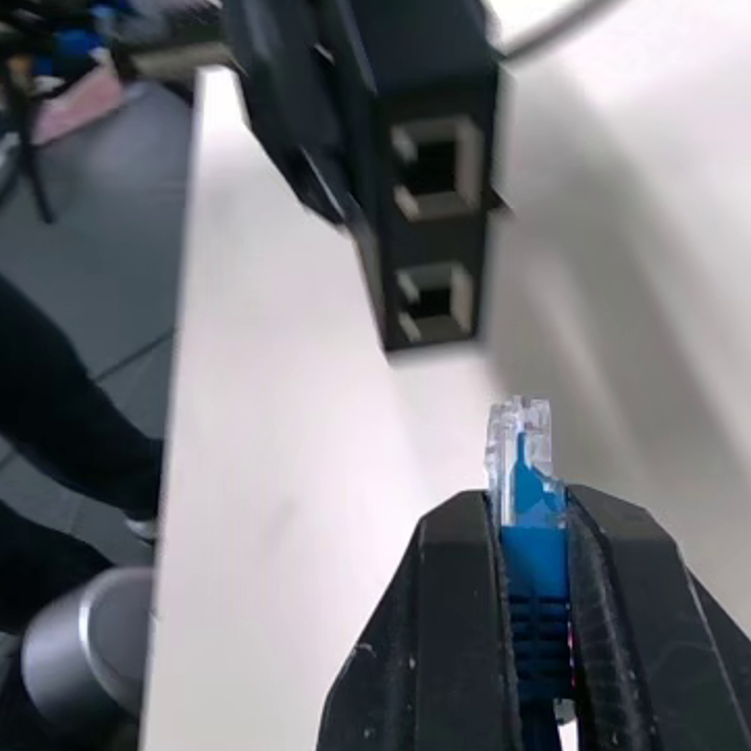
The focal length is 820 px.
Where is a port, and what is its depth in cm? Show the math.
Pixel: (439, 150)
Edge pixels: (396, 172), (481, 165)
Span in pixels = sqrt((481 - 396)^2 + (172 - 165)^2) = 85 px
Real span: about 1.3 cm
Distance = focal length * real span / span in pixels = 820 * 1.3 / 85 = 12.5 cm
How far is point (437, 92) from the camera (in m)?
0.113
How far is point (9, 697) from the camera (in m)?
0.384
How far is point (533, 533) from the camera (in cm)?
8.8
